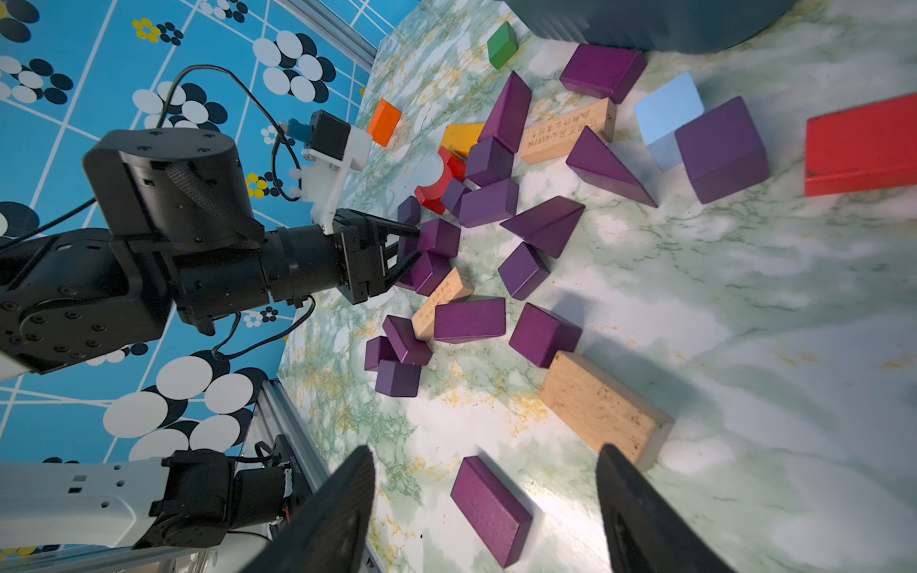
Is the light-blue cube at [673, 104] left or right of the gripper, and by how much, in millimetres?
Right: 104 millimetres
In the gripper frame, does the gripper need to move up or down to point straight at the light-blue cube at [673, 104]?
Up
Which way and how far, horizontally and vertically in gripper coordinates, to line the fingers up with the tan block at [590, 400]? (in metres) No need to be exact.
Right: 0.06 metres, then down: 0.04 metres
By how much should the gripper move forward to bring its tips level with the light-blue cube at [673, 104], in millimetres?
131 millimetres
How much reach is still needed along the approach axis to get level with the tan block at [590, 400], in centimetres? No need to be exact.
6 centimetres
